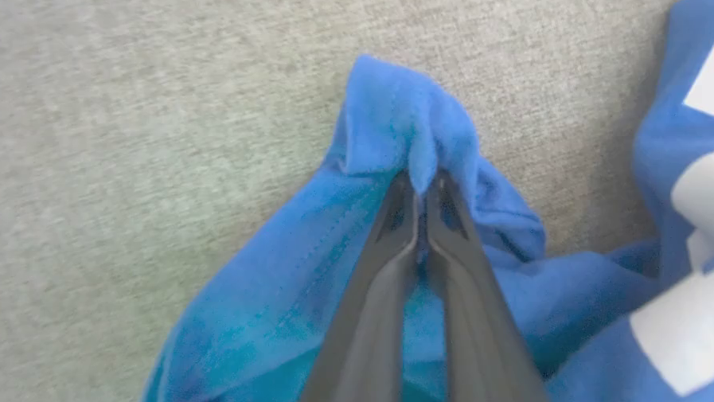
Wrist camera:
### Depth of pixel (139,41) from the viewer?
Approximately 11.0 centimetres.

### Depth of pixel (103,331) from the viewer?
Approximately 12.6 centimetres.

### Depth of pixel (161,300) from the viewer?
Approximately 12.3 centimetres.

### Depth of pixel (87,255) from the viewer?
Approximately 12.2 centimetres.

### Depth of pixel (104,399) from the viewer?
Approximately 13.0 centimetres.

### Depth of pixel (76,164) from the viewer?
Approximately 11.7 centimetres.

